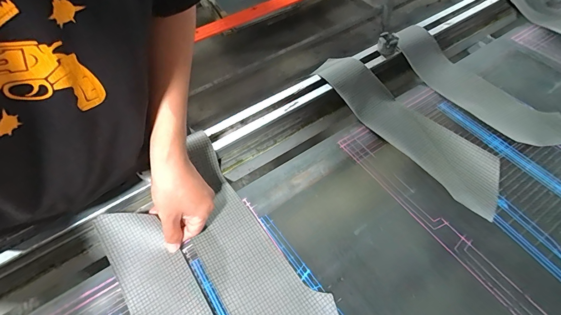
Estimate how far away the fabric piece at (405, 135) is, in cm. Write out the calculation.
Edges: (318, 68), (498, 194)
True size ~ 39.2 cm
Size in the image = sqrt((498 - 318)**2 + (194 - 68)**2) = 220 px
Focal length ~ 320 px
Depth = focal length * true size / size in the image = 320 * 39.2 / 220 = 57.0 cm
